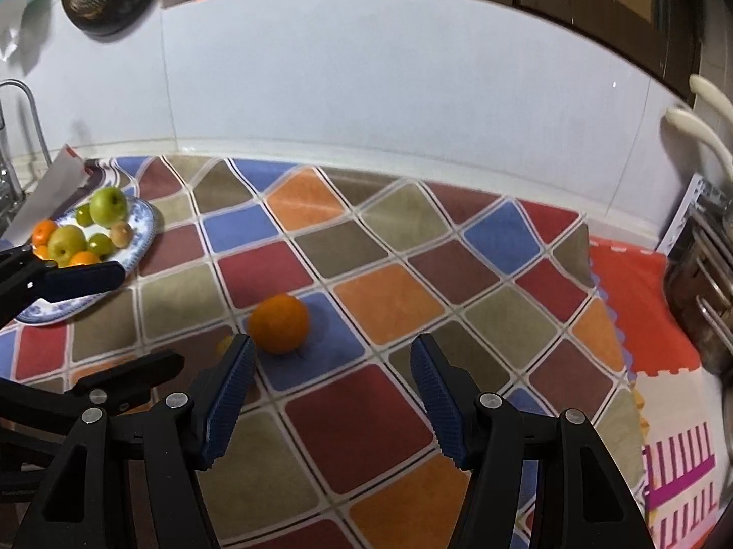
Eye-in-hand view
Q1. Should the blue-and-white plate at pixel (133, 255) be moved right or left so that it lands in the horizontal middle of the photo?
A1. right

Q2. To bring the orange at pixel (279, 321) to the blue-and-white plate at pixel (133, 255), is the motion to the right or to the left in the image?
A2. left

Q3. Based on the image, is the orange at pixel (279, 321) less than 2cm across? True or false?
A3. false

